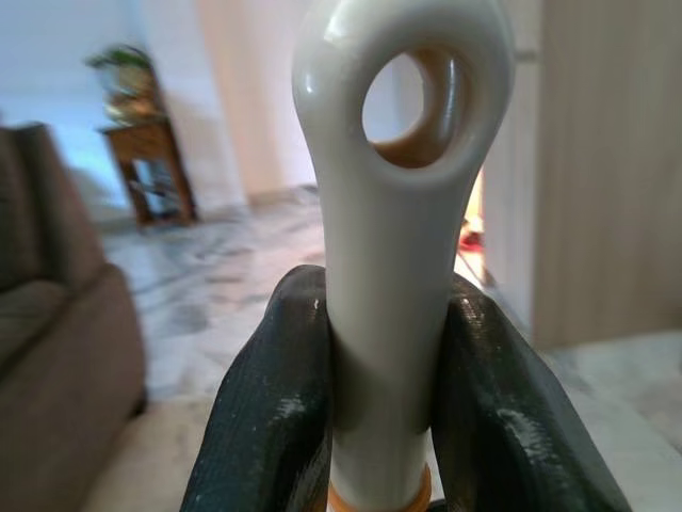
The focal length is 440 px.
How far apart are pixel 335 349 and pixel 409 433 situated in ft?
0.073

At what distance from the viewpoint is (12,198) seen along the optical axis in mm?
836

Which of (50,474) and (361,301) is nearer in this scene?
(361,301)

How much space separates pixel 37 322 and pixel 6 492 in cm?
30.3

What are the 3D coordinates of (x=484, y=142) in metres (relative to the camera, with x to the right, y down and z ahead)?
(0.020, -0.016, 0.063)

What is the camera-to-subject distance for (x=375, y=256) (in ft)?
0.199

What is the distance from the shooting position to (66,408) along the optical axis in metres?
0.870

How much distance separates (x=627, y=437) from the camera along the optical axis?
90.1 cm

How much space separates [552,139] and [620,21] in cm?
24.7

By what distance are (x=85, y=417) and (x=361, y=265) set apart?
3.517 feet

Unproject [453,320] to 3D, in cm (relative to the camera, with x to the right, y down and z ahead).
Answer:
(1.7, 1.1, 7.0)

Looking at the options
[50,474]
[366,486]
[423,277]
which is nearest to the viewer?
[423,277]

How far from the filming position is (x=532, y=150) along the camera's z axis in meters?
1.002

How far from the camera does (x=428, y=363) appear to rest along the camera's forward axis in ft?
0.232

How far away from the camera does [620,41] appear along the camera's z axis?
2.891 ft

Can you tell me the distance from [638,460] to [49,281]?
1.254m

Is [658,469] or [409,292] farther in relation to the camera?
[658,469]

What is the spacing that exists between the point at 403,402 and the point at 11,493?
1.031m

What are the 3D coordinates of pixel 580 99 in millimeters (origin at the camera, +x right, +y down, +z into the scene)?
(498, -328, 924)

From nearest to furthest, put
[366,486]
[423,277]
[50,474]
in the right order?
[423,277] → [366,486] → [50,474]

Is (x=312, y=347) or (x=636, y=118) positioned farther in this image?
(x=636, y=118)

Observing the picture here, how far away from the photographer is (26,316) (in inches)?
32.51

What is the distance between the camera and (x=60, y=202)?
3.068 feet
